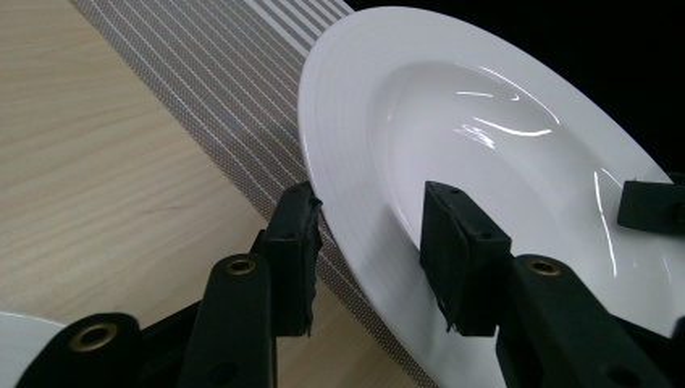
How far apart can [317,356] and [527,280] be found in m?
0.146

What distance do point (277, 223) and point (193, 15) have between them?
31.0 cm

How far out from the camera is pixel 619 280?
6.87 inches

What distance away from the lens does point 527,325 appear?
60mm

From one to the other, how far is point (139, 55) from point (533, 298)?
11.63 inches

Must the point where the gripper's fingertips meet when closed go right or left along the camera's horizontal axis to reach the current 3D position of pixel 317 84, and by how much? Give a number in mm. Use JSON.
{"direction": "left", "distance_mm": 18}

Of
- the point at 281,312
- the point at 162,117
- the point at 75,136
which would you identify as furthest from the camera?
the point at 162,117

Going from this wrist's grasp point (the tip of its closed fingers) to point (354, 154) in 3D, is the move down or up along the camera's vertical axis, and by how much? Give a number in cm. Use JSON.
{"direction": "up", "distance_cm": 2.1}

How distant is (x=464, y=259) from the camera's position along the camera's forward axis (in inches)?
2.95

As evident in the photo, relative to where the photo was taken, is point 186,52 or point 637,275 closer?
point 637,275

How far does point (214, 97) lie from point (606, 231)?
0.874ft

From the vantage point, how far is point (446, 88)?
184mm

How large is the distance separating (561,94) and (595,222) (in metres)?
0.077

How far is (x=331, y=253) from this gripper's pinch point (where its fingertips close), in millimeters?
116

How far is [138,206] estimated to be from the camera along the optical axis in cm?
19.2

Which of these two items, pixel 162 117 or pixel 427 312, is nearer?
pixel 427 312

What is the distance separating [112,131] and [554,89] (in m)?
0.268

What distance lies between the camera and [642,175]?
19.4 centimetres

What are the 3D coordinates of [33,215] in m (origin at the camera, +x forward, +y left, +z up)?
(0.169, 0.150, -0.010)

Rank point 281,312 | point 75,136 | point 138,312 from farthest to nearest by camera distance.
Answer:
point 75,136 → point 138,312 → point 281,312

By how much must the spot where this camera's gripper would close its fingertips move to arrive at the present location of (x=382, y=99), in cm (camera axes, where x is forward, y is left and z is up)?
(4.2, -0.8, 5.0)

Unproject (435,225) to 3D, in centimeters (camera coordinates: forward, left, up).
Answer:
(9.1, -2.4, -0.8)

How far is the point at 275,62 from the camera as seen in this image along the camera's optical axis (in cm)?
32.0

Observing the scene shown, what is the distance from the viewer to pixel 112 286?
6.49 inches

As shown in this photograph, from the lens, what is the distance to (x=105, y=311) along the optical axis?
158mm

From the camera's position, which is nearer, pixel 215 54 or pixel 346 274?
pixel 346 274

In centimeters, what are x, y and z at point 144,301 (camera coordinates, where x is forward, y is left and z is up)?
(16.7, 9.5, -5.1)
